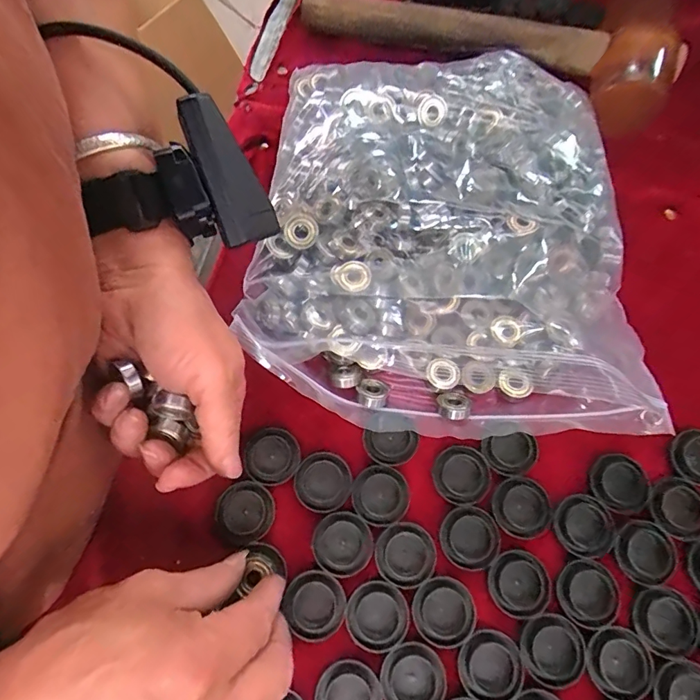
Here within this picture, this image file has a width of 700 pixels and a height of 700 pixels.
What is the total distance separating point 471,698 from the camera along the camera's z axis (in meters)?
0.23

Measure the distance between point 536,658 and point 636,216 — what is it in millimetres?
319

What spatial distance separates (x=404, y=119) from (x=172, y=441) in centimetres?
24.0

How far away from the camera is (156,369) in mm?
215

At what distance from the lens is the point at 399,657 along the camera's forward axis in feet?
0.78

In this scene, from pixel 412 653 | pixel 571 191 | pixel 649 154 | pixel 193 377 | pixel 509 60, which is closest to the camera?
pixel 193 377

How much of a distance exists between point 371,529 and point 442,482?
0.05 m

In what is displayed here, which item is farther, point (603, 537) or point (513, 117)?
point (513, 117)

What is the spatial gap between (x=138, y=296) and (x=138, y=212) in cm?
4.1

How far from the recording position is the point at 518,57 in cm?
32.0

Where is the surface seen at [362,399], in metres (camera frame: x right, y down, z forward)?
(0.007, 0.030, 0.276)

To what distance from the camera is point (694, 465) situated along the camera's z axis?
27.0cm

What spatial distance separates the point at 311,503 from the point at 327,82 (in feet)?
0.94

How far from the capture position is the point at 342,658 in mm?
240

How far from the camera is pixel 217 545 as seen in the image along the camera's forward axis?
262 millimetres

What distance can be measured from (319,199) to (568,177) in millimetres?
157

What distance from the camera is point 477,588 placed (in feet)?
0.82

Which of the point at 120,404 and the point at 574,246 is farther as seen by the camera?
the point at 574,246

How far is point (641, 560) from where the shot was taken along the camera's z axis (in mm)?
255

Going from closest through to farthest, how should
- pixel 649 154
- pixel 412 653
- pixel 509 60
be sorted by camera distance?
pixel 412 653
pixel 509 60
pixel 649 154

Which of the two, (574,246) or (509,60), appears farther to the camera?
(509,60)

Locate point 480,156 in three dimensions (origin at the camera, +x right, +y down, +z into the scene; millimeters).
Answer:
(82, -122, 290)

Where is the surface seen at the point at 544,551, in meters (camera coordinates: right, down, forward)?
(0.107, 0.111, 0.255)
